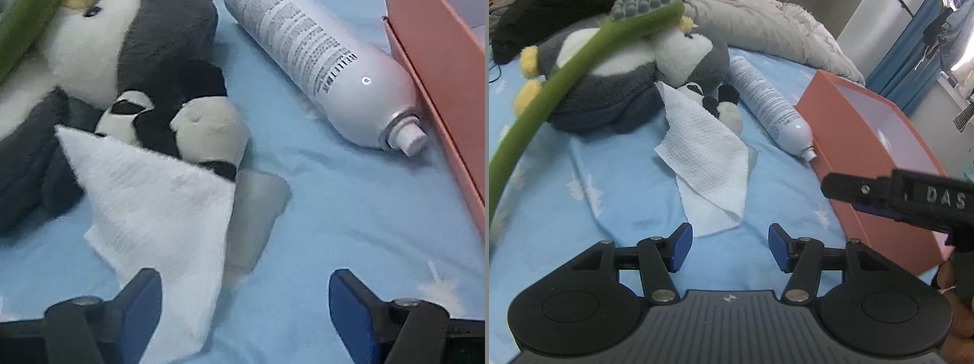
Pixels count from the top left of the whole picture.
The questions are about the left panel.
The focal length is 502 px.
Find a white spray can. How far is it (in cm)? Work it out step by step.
Position in the image: (323, 60)
Opposite edges: (298, 88), (356, 35)
Size in pixels = sqrt((356 - 298)**2 + (88 - 35)**2) = 79 px
Real size ~ 5.3 cm
Distance from the camera = focal length * real size / size in pixels = 502 * 5.3 / 79 = 33.7 cm
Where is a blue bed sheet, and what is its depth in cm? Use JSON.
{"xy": [337, 216], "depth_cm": 29.7}
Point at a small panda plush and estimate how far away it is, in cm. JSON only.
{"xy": [168, 127], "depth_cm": 33.6}
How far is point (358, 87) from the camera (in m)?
0.297
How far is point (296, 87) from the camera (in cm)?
37.9
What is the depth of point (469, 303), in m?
0.234
